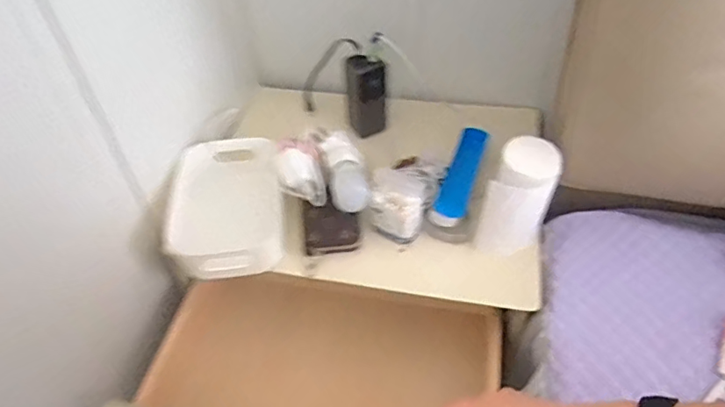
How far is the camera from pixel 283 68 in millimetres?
932

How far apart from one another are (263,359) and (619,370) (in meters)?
0.424

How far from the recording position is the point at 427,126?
0.833 m

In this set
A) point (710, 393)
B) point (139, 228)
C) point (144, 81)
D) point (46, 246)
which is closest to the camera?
point (710, 393)

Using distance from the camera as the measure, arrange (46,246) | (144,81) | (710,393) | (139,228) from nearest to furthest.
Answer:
1. (710,393)
2. (46,246)
3. (139,228)
4. (144,81)

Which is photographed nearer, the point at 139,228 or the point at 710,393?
the point at 710,393

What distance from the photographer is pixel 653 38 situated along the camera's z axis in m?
0.555

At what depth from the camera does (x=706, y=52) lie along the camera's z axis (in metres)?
0.538

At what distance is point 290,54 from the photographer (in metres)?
0.920

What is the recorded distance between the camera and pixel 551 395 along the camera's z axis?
0.565m

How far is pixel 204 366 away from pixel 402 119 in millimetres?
468

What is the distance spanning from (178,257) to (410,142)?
1.306 ft

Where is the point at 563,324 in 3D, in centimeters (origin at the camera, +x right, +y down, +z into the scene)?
(23.4, 14.0, 61.0)

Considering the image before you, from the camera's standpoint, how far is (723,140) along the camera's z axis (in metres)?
0.599

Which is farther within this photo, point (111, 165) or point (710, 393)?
point (111, 165)

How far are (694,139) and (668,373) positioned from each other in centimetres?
27.1

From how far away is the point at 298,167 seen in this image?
0.717 meters

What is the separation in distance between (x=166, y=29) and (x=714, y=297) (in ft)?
2.789

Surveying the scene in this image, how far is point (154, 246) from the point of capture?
0.688 metres

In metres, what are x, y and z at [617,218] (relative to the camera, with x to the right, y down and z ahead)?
(0.326, 0.020, 0.671)

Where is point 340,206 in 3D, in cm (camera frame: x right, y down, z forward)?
(-2.9, 0.4, 71.0)

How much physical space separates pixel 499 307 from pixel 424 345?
116 mm
